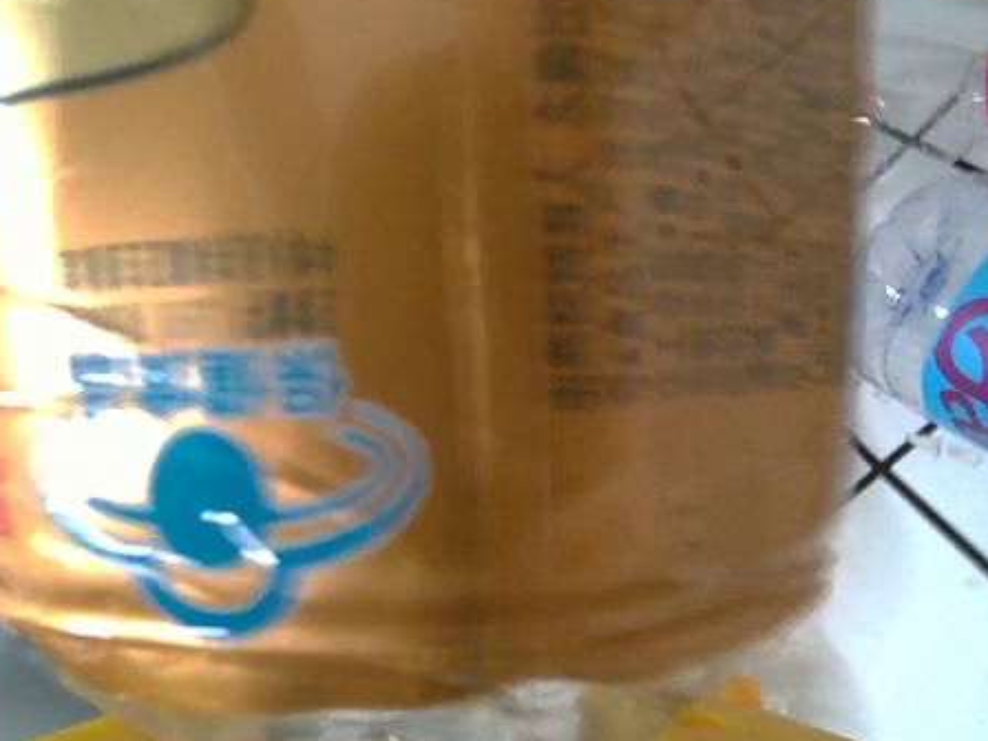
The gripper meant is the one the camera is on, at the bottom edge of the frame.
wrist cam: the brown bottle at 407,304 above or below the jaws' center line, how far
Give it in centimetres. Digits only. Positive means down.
-5.5
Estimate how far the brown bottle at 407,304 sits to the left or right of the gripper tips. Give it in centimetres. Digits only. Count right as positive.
-0.2
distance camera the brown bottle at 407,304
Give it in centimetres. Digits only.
5.0
